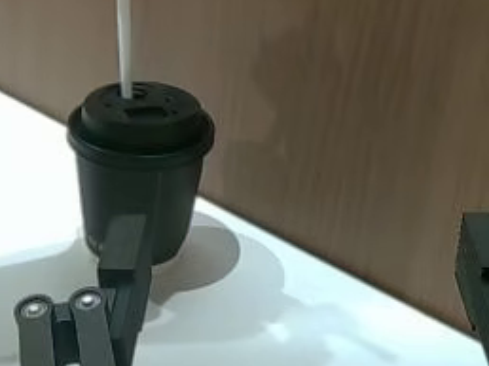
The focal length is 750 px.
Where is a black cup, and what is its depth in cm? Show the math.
Location: (143, 146)
Endpoints: (78, 160), (199, 180)
Apparent span = sqrt((199 - 78)^2 + (180 - 160)^2) = 123 px
Physical span: about 7.2 cm
Depth = focal length * physical span / apparent span = 750 * 7.2 / 123 = 43.9 cm
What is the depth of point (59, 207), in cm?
52.5
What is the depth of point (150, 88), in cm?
47.6
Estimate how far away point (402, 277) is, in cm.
47.4
